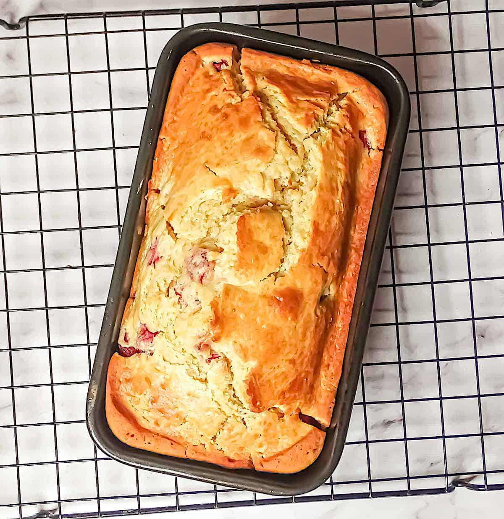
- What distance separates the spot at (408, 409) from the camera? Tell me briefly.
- Looks like 50.5 cm.
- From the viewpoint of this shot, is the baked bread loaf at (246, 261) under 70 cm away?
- Yep
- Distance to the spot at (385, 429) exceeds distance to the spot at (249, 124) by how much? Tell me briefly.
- Something like 9.4 cm.
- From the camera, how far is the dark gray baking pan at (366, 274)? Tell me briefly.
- 42.9 cm, roughly.
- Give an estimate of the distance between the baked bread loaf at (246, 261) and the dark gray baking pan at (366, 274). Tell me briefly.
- roughly 6.9 cm
